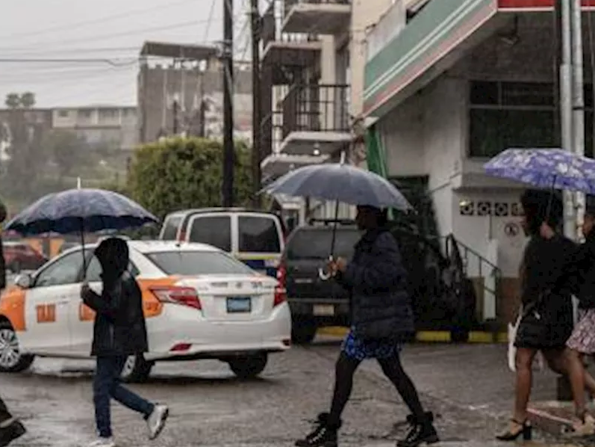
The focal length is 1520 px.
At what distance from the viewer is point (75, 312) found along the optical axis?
669 inches

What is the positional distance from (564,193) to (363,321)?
4.03 meters

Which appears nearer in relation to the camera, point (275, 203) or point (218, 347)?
point (218, 347)

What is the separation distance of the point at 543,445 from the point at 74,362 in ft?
30.2

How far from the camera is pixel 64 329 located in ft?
56.0

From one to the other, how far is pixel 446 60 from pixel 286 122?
15268mm

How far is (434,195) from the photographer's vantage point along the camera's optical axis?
1070 inches

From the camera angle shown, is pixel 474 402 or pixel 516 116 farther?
pixel 516 116

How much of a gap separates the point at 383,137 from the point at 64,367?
12943mm

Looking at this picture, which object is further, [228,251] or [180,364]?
[228,251]

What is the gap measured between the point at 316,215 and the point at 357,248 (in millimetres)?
28101

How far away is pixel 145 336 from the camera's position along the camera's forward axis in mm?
11178

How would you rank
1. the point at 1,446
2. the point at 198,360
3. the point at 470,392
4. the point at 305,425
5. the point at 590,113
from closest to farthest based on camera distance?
the point at 1,446 → the point at 305,425 → the point at 470,392 → the point at 198,360 → the point at 590,113

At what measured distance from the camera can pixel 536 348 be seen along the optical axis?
36.8 ft

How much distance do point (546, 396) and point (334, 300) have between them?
8.18m

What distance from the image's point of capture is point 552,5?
695 inches

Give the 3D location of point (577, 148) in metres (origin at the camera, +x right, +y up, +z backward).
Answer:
(2.61, 0.70, -14.20)

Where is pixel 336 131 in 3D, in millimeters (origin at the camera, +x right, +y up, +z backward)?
(889, 2113, -34831)

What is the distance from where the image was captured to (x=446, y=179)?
85.6 feet

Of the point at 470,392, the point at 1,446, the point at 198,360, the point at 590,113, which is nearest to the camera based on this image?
the point at 1,446

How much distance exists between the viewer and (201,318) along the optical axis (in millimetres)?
16193

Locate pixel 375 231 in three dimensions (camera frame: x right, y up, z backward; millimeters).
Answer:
(563, -56, -10900)

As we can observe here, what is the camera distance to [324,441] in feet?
35.5
